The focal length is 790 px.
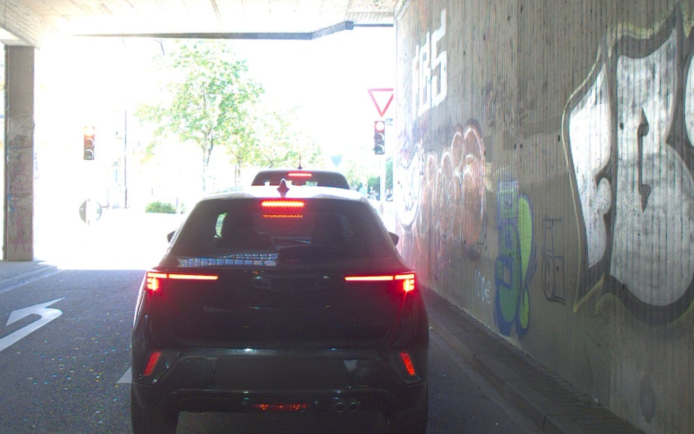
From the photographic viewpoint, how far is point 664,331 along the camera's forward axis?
4.71 m

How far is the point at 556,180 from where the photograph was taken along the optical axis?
21.6ft

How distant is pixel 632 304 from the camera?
5.17 m

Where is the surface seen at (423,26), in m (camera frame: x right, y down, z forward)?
(1.24, -2.93, 12.63)

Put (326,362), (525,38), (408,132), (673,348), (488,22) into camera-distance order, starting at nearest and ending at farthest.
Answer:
(326,362) → (673,348) → (525,38) → (488,22) → (408,132)

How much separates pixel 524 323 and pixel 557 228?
1185mm

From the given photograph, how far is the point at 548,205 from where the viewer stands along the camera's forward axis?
6.77 metres

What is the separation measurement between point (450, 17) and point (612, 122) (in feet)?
18.1

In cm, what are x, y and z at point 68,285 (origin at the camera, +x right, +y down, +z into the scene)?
(-443, 104, 1243)

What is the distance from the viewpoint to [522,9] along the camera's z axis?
741 centimetres

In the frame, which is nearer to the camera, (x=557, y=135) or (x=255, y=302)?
(x=255, y=302)

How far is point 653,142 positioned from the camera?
482 centimetres

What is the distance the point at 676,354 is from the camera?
4591 mm

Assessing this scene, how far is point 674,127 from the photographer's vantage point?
4579 millimetres

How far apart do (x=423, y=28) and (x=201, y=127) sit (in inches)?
1833

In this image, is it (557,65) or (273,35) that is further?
(273,35)

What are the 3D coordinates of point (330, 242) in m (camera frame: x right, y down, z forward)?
(-0.11, 0.16, 5.13)

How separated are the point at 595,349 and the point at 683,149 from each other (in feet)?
5.85

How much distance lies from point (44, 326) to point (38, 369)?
84.4 inches

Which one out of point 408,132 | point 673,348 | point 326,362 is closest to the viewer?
point 326,362

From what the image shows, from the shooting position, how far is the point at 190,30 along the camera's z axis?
1681 centimetres

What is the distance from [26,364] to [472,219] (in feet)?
17.1
